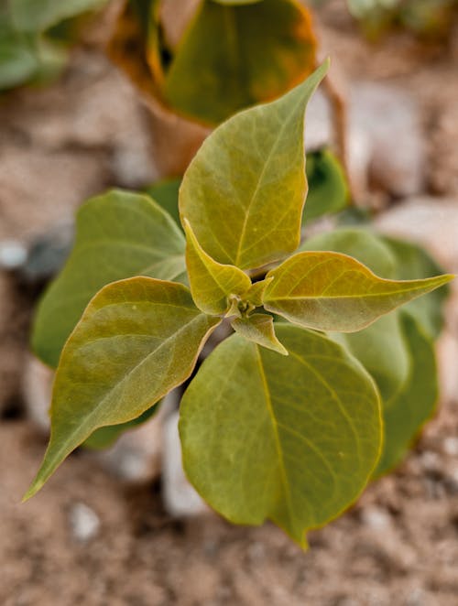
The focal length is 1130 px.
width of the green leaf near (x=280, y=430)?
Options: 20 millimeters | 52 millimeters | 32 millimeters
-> 52 millimeters
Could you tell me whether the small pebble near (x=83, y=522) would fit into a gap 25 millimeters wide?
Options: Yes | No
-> Yes
